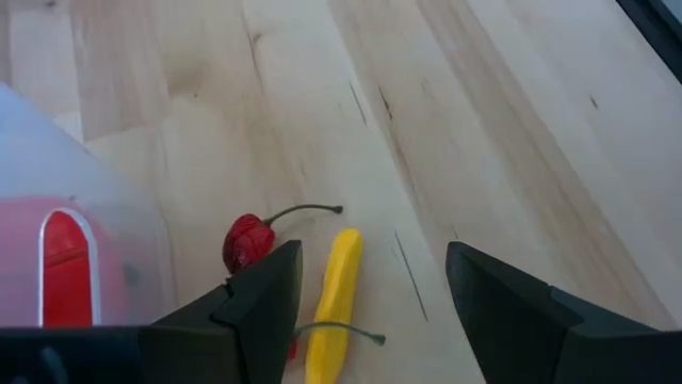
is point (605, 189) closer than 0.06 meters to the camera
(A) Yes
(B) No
B
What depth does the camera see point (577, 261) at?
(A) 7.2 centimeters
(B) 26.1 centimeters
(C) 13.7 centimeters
C
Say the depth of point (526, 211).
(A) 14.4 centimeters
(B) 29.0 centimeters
A
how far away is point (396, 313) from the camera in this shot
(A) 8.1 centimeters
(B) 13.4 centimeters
B
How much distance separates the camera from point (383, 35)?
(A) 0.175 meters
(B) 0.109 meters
A
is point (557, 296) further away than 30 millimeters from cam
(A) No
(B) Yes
B
